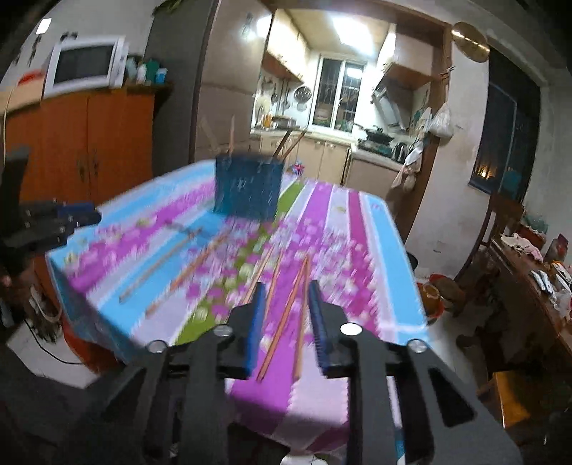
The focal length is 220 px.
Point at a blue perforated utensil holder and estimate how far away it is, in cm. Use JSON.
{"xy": [247, 186], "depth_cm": 43.6}
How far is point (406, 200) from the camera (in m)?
1.605
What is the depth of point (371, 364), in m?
0.057
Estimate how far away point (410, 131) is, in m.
1.809
